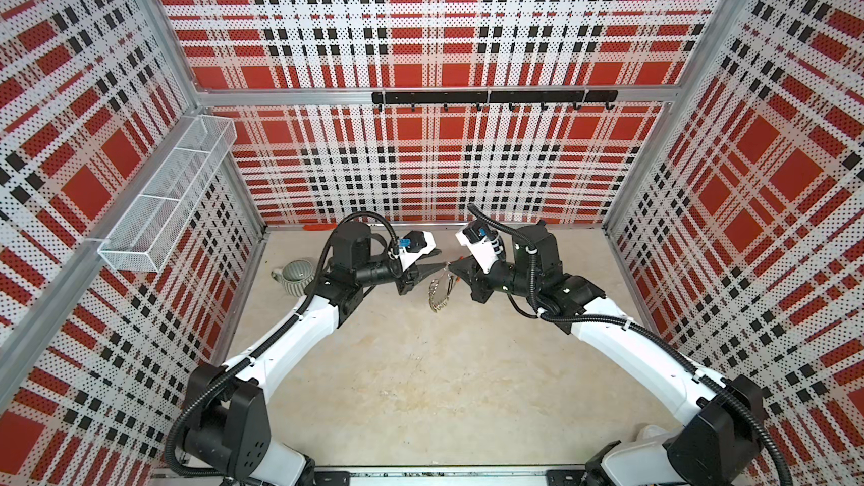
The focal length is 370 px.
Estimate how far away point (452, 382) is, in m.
0.902
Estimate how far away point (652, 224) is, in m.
1.074
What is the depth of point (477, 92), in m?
0.910
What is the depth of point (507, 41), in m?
0.844
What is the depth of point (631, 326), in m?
0.504
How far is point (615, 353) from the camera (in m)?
0.514
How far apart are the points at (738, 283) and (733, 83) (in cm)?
42.8
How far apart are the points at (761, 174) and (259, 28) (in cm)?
108.7
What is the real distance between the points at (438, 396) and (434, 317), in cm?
22.4
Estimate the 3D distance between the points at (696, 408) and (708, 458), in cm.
5.7
